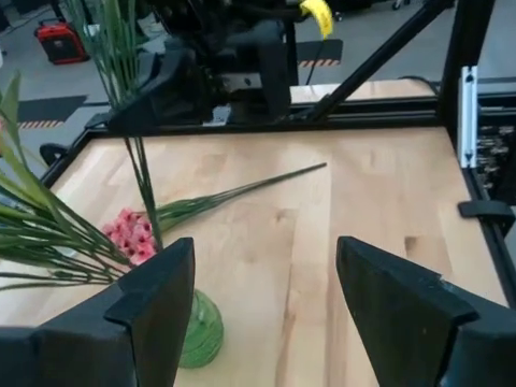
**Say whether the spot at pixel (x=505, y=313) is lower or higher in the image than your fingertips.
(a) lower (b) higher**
(a) lower

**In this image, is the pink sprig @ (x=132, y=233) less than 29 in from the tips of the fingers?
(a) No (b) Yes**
(b) Yes

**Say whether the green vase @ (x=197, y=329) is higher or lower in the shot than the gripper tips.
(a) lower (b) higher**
(a) lower

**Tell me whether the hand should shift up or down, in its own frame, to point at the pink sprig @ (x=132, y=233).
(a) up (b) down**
(b) down

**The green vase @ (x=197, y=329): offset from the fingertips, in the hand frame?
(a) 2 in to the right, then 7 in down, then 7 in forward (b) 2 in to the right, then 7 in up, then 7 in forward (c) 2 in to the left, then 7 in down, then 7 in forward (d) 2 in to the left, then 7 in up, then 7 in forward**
(c) 2 in to the left, then 7 in down, then 7 in forward

